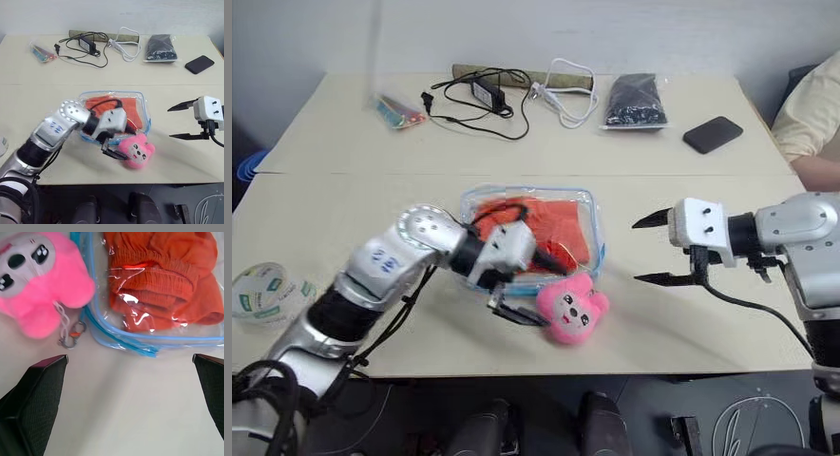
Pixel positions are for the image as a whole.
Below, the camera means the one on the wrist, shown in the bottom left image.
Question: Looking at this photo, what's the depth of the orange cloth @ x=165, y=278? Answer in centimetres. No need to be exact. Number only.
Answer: 19

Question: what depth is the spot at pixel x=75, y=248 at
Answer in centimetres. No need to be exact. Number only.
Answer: 16

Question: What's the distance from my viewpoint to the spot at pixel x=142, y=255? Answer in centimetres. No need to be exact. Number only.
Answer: 20

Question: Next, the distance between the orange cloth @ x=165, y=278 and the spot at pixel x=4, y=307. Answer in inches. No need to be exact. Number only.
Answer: 6

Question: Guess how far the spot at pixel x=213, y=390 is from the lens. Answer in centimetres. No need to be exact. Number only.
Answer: 8

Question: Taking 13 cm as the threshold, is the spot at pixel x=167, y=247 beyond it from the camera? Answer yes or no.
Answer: yes

